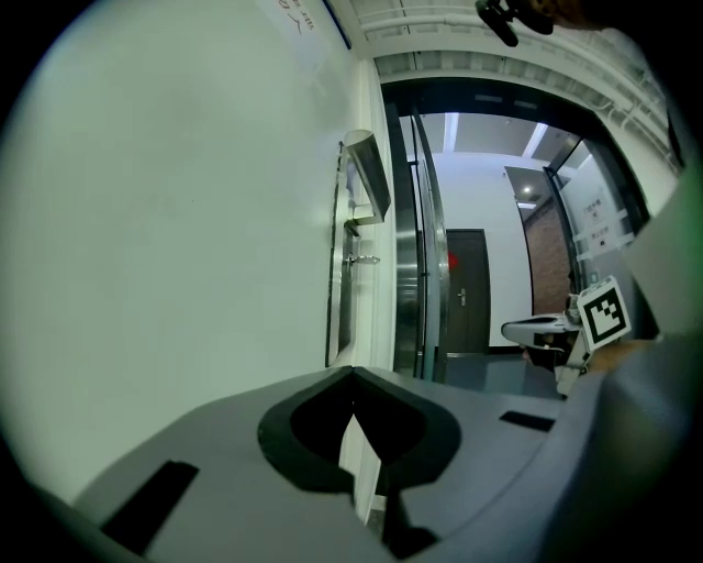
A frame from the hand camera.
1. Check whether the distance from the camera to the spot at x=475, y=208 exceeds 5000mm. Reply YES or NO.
NO
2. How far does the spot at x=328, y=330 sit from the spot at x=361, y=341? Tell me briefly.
About 87mm apart.
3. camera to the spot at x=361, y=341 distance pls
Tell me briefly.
About 257mm from the camera.
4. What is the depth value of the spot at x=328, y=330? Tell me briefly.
Roughly 192mm.
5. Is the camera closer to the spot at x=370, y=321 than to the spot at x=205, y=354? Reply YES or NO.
NO
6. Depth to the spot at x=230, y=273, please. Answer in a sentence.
That's 86mm.
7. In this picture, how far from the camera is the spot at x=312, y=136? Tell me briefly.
Estimated at 155mm.
